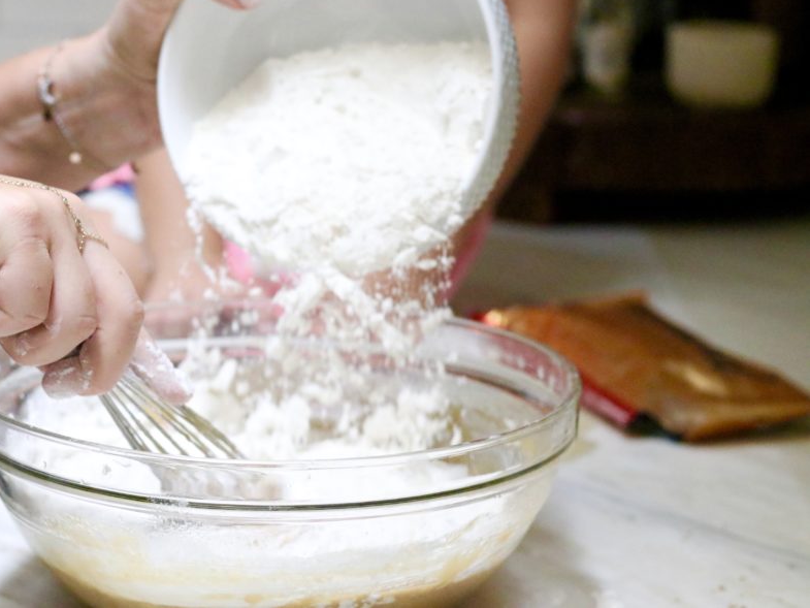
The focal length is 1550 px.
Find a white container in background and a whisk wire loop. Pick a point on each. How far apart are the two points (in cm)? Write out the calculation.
White container in background: pixel (721, 63), depth ≈ 138.8 cm
Whisk wire loop: pixel (163, 423), depth ≈ 60.1 cm
Gap in the image plane ≈ 46.8 cm
Depth gap = 138.8 - 60.1 = 78.7 cm
Distance = √(gap in the image plane² + depth gap²) = √(46.8² + 78.7²) = 91.6 cm
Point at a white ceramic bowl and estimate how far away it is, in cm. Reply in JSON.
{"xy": [337, 6], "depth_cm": 67.7}
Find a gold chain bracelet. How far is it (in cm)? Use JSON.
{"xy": [54, 109], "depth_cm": 77.4}
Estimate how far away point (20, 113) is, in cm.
78.2
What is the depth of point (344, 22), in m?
0.680
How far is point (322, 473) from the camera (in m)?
0.526
